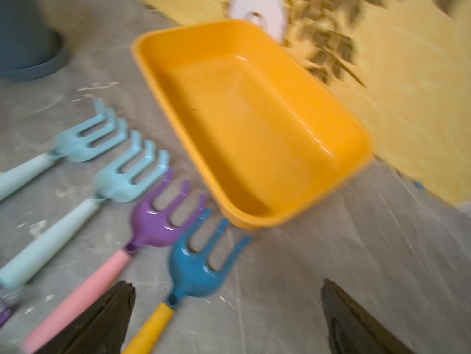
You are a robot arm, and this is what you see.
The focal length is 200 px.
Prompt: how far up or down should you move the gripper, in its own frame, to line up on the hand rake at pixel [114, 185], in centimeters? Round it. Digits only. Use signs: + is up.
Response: -4

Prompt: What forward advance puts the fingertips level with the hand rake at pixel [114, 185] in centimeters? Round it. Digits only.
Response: 18

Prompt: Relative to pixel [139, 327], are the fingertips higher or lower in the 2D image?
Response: higher

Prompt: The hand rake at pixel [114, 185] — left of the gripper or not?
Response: yes

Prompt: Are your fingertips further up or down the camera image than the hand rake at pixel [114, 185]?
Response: down

